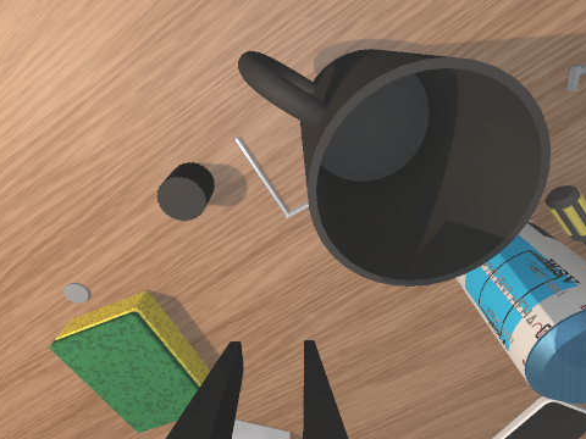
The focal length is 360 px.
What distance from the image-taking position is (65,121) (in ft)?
0.732

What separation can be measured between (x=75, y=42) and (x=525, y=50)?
25.8 centimetres

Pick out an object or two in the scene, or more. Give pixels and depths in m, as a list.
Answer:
- can (564, 320): 0.127 m
- coin (76, 293): 0.279 m
- mug (412, 159): 0.228 m
- screwdriver (582, 228): 0.234 m
- hex key (266, 182): 0.238 m
- cap (186, 192): 0.214 m

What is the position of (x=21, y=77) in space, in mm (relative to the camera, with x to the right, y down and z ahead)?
(-156, -82, 212)

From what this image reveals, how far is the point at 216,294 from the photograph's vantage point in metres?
0.283

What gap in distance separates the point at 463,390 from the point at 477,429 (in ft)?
0.223

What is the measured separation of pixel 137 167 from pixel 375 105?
15.7cm

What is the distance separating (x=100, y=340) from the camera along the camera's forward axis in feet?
0.867

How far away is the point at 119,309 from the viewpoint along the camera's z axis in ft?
0.888

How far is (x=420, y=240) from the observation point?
161 millimetres

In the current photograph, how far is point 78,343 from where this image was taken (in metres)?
0.265

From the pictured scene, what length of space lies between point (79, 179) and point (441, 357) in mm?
323

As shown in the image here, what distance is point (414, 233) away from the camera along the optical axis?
16.8 cm

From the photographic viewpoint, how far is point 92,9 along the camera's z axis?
0.196 m

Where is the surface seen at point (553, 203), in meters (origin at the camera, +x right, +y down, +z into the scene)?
(0.176, -0.011, 0.233)
